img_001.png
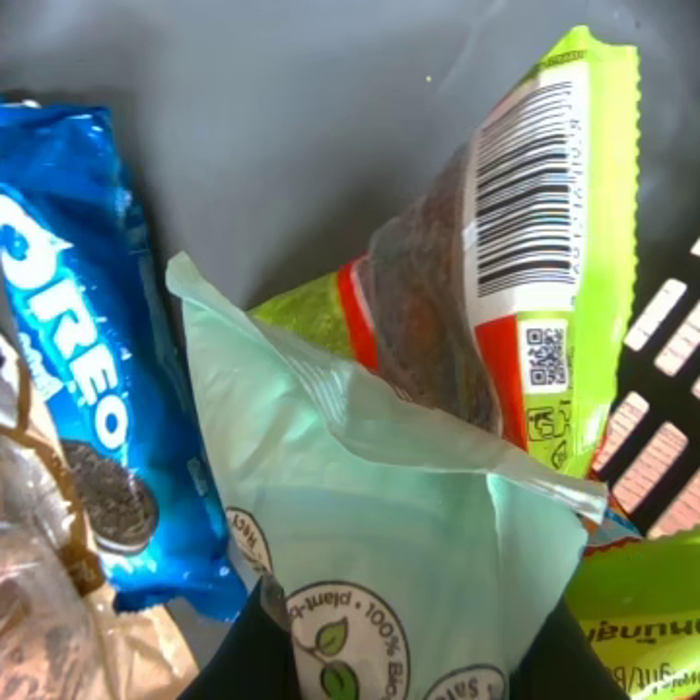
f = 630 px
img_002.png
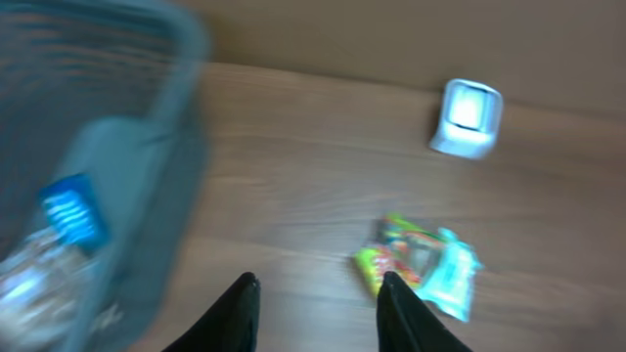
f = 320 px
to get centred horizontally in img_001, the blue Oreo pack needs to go right.
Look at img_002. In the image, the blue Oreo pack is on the left.
